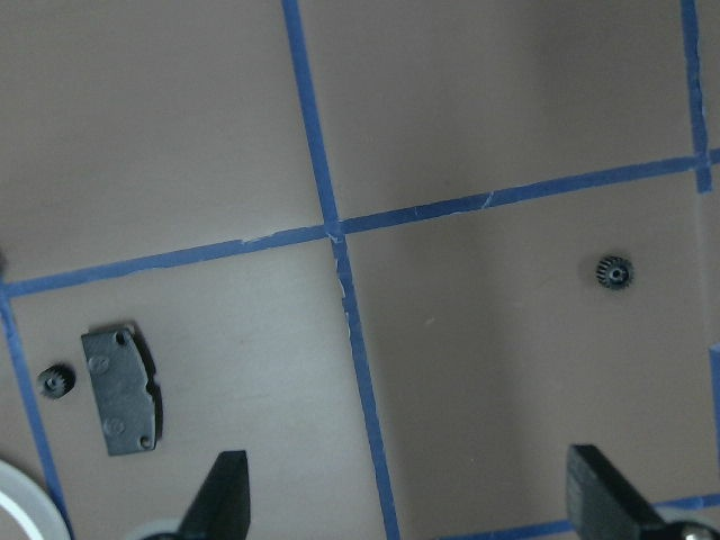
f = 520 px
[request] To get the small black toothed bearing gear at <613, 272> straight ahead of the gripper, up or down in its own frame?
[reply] up
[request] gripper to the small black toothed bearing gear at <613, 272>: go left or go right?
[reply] right
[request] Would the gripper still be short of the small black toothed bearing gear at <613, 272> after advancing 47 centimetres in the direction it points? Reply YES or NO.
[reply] NO
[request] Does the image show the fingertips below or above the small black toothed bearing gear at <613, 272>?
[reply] below
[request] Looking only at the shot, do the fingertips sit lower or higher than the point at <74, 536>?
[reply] higher
